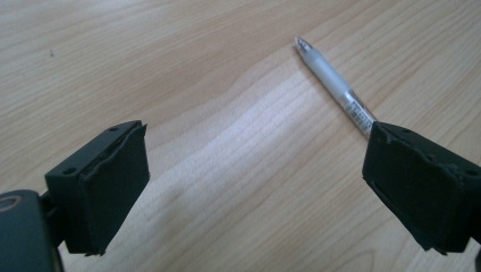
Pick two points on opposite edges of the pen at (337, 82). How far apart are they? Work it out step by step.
Real span ~ 1.2 cm
Edges: (328, 90), (343, 78)
Span in the image = sqrt((343 - 328)**2 + (90 - 78)**2) = 19 px
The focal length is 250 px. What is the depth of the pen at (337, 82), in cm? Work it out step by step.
Distance from the camera = focal length * real span / span in the image = 250 * 1.2 / 19 = 15.8 cm
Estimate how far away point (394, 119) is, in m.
0.163
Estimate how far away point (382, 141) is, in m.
0.086
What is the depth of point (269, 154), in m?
0.145
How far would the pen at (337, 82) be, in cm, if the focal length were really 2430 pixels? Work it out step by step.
Distance from the camera = focal length * real span / span in the image = 2430 * 1.2 / 19 = 153.5 cm
